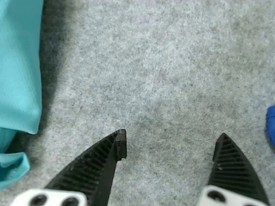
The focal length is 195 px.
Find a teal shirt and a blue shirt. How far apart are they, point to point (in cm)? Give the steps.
Teal shirt: pixel (19, 64), depth ≈ 11.3 cm
Blue shirt: pixel (271, 124), depth ≈ 13.8 cm
Difference across the image ≈ 16.7 cm
Depth difference = 13.8 - 11.3 = 2.5 cm
Straight-line distance = √(difference across the image² + depth difference²) = √(16.7² + 2.5²) = 16.9 cm
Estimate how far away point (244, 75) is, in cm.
14.4
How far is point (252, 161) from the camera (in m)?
0.146
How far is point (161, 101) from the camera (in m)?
0.142
